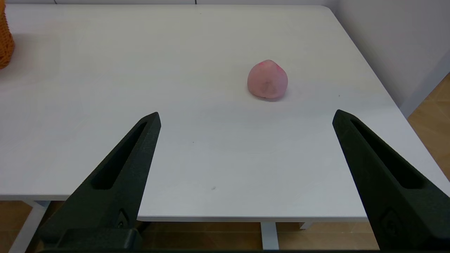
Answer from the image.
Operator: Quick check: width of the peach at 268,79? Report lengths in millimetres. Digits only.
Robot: 68
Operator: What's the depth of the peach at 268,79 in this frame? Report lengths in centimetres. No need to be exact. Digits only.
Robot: 36
